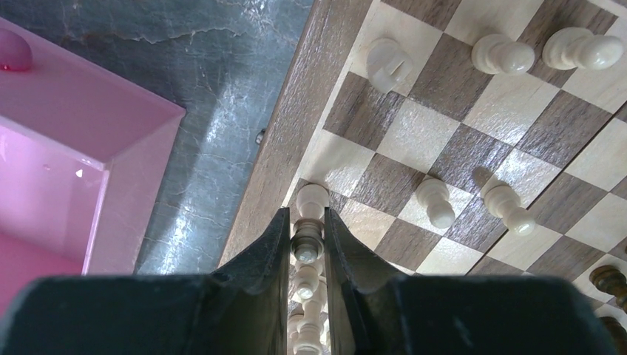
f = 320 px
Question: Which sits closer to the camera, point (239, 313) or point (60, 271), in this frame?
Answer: point (239, 313)

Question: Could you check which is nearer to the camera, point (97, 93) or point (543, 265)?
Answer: point (97, 93)

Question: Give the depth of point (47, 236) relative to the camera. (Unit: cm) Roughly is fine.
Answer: 24

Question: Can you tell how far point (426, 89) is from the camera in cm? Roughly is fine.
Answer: 15

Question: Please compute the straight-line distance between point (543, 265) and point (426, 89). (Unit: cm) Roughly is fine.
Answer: 13

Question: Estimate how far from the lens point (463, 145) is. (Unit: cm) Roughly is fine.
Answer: 16

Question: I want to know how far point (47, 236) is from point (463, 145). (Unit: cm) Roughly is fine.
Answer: 30

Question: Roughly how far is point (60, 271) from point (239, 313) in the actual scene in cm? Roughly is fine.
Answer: 27

